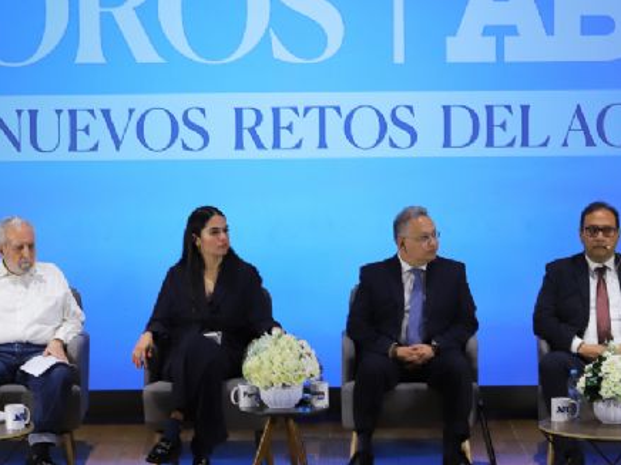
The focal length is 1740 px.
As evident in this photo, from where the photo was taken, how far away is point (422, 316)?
7.20 m

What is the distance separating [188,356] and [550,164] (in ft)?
6.81

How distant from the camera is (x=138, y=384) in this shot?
26.6 feet

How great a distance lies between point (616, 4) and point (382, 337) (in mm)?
2012

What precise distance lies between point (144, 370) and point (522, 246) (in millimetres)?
1936

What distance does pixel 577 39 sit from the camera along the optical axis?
26.0ft

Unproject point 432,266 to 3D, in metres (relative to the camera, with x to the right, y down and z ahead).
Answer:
(0.50, 0.14, 7.19)

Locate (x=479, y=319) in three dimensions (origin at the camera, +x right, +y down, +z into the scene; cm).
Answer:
(78, 40, 812)

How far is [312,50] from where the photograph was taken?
313 inches

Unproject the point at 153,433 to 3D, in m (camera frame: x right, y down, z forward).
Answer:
(-0.70, 0.90, 7.82)

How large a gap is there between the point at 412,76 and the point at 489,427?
5.36 ft

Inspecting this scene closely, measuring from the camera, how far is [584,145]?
7968 millimetres

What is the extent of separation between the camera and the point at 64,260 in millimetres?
8022

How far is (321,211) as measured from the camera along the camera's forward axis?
8009 mm

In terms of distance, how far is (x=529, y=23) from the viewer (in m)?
7.92

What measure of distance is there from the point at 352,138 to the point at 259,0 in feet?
2.50

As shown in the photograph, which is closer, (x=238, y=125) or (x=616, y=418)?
(x=616, y=418)

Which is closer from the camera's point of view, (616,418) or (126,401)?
(616,418)

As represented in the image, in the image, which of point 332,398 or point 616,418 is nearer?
point 616,418

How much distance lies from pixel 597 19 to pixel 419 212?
1418 millimetres

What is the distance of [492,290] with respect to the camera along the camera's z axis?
8.06 metres
